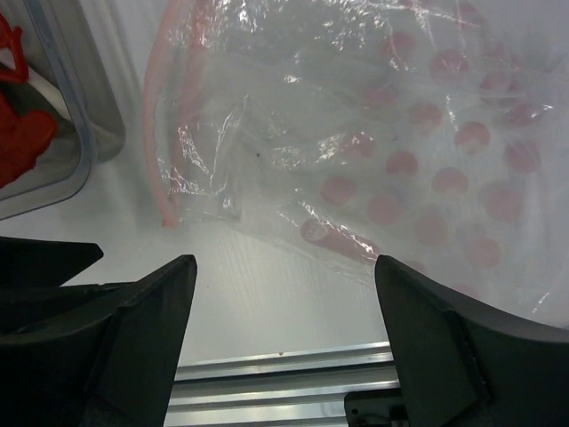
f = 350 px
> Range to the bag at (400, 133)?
~278 mm
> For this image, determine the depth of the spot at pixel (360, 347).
~337 mm
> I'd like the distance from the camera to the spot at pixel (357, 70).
~271 mm
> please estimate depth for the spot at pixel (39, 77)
~296 mm
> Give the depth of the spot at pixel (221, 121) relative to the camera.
~298 mm
